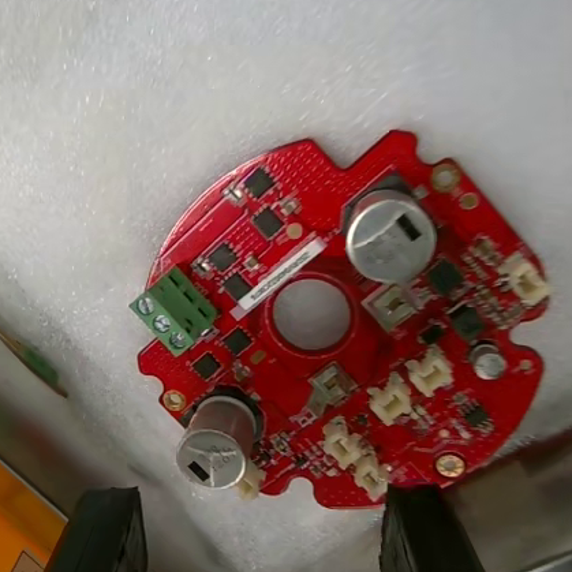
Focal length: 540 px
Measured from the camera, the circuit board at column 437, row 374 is 12 cm away.
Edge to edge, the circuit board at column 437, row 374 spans 9 cm.
